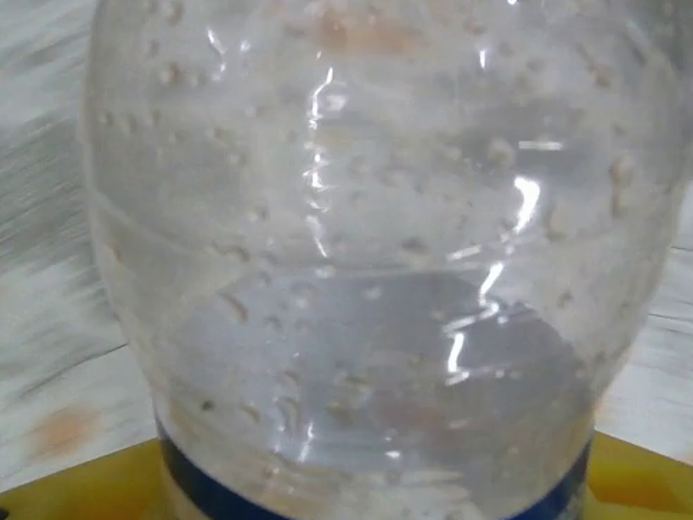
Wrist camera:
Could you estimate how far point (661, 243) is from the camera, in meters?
0.339 meters
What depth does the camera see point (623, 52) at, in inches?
14.4 inches
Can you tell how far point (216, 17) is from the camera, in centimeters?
30.8 centimeters
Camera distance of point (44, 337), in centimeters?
23.9 centimeters
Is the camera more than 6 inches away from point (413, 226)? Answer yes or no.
Yes
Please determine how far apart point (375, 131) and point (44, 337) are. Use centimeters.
19.5 centimeters
